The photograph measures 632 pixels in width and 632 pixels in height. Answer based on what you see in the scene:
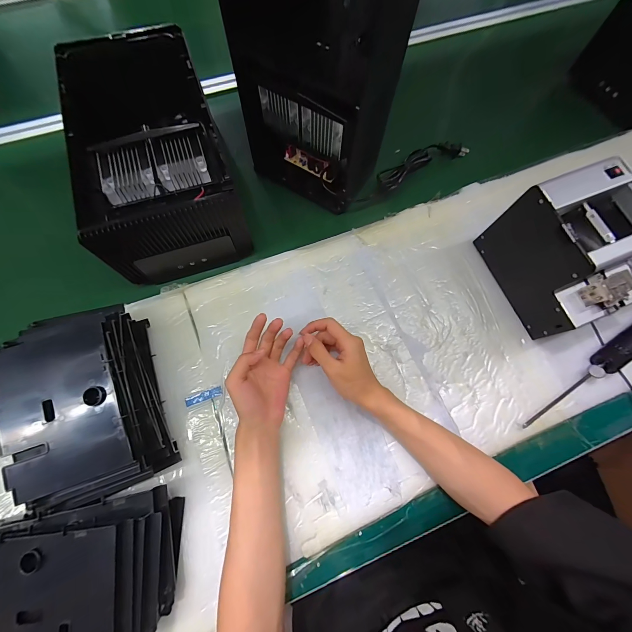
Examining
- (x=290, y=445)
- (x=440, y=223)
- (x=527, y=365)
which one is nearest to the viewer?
(x=290, y=445)

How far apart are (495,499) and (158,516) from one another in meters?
0.380

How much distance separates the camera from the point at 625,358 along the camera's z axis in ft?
1.326

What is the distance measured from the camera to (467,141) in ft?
4.390

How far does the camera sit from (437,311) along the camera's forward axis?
45.2 centimetres

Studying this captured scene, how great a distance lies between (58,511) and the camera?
32.4cm

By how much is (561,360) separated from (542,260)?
167mm

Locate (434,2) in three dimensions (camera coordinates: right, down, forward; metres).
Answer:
(0.564, -1.495, 1.400)

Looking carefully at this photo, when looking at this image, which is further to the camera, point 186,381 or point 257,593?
point 186,381

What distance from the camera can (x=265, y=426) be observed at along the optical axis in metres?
0.352

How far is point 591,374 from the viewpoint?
0.413 meters

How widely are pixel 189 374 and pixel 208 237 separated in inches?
8.07

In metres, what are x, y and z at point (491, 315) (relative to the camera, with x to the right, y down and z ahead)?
(0.272, -0.002, 0.455)

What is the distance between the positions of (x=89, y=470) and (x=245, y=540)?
0.603 feet

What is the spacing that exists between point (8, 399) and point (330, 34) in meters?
0.566

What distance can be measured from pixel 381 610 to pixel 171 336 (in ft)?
1.444

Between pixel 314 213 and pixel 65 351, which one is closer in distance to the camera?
pixel 65 351

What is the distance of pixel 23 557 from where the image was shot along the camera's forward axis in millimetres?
293

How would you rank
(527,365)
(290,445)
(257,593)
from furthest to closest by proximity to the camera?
1. (527,365)
2. (290,445)
3. (257,593)

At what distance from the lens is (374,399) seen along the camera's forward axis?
362mm

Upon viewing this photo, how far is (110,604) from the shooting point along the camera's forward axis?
0.290 meters

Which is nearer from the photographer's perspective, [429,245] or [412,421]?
[412,421]

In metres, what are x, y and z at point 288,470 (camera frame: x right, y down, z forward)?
(-0.036, 0.202, 0.383)
